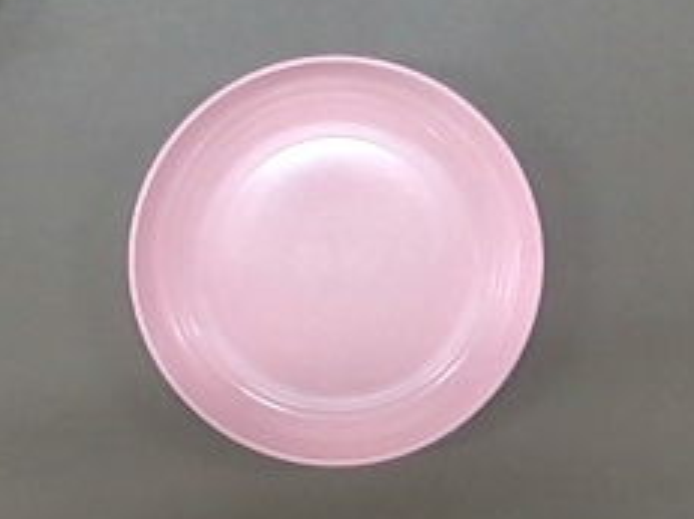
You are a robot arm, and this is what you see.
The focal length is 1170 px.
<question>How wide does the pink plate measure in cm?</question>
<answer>20 cm</answer>
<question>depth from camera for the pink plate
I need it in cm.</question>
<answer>58 cm</answer>
